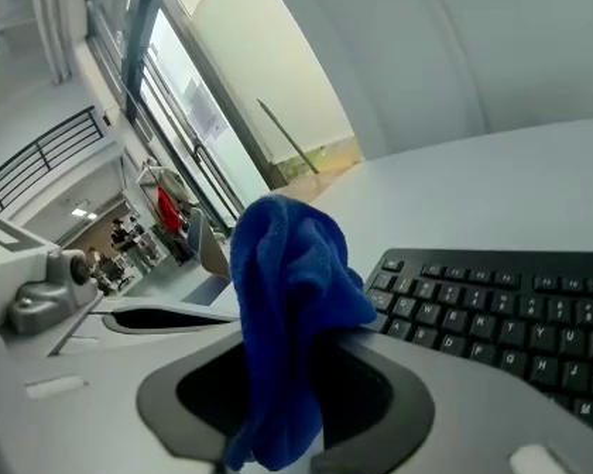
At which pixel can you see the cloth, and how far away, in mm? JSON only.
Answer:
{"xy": [284, 298], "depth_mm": 91}

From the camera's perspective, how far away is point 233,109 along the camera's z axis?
131.3 cm

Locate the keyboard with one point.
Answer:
(568, 335)

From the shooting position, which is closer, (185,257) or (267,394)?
(267,394)

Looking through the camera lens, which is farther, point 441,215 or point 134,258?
point 134,258

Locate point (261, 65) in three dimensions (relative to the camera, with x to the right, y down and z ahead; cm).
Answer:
(-19.7, -98.7, 99.8)

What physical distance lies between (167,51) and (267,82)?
1175 millimetres

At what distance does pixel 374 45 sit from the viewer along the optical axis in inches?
16.64

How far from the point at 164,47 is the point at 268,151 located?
1401 mm

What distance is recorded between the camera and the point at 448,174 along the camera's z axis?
0.306 metres

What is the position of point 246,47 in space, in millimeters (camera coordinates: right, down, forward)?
(-292, -1109, 953)

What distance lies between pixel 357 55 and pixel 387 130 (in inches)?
9.30

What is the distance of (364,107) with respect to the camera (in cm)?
55.8

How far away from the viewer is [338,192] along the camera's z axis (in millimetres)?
478

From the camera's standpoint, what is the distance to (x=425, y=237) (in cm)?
23.6

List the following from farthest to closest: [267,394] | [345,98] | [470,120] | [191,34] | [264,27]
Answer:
[191,34]
[264,27]
[345,98]
[470,120]
[267,394]

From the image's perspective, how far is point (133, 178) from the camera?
11.049 feet

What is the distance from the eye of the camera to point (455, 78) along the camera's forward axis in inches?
14.68

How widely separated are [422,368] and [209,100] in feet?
6.101
